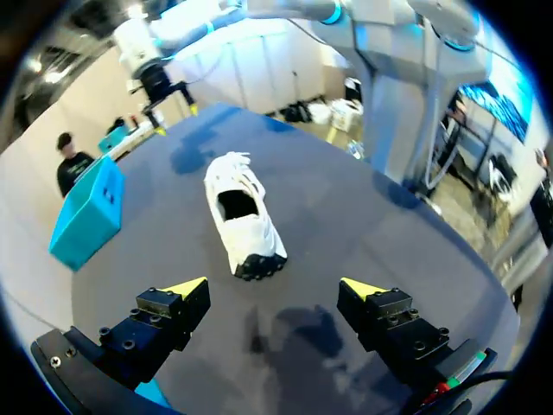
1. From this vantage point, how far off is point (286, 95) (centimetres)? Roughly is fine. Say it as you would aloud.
Two hundred twenty-eight centimetres
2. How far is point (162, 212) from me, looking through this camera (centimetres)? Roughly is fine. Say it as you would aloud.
Forty-one centimetres
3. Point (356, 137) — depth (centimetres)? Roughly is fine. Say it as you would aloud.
One hundred eighty-seven centimetres
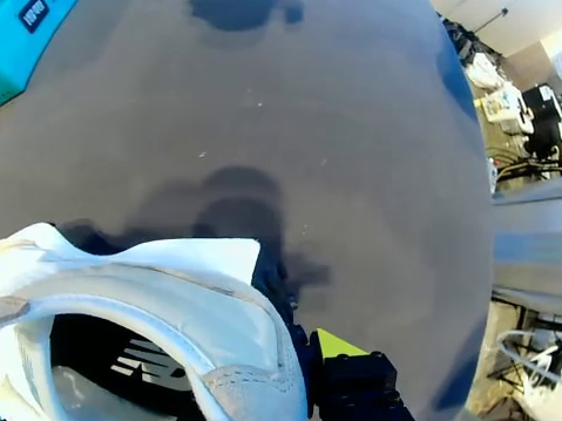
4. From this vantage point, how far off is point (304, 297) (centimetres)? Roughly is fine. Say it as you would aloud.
Twenty centimetres
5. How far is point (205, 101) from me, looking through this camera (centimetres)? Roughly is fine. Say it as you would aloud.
Twenty centimetres
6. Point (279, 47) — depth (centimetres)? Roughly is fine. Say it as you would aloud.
Twenty-two centimetres
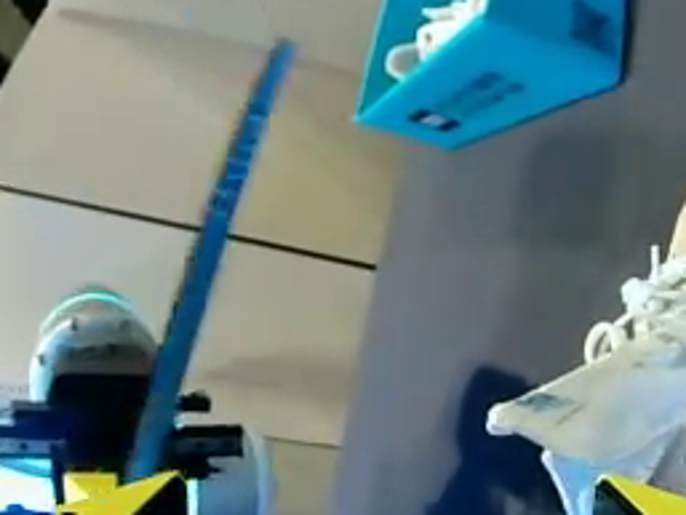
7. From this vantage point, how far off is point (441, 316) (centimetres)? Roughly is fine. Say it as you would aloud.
Sixty-nine centimetres
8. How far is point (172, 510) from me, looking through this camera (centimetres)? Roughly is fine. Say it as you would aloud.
Eleven centimetres
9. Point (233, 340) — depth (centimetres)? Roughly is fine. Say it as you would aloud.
One hundred seventy-seven centimetres
